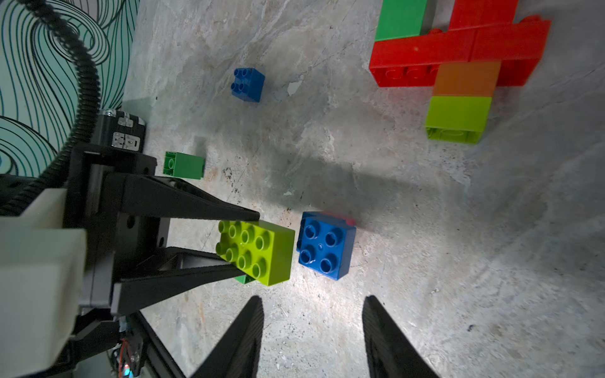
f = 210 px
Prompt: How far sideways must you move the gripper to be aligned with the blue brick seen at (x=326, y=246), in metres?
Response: The side offset from the fingertips to the blue brick seen at (x=326, y=246) works out to 0.012 m right.

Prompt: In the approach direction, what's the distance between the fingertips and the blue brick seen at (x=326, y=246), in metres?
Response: Projected onto the approach axis, the distance from the fingertips to the blue brick seen at (x=326, y=246) comes to 0.055 m.

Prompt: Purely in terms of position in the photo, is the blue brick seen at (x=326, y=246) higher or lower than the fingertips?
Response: In the photo, the blue brick seen at (x=326, y=246) appears higher than the fingertips.

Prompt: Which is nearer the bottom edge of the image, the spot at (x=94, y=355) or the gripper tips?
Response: The spot at (x=94, y=355) is nearer the bottom of the image than the gripper tips.

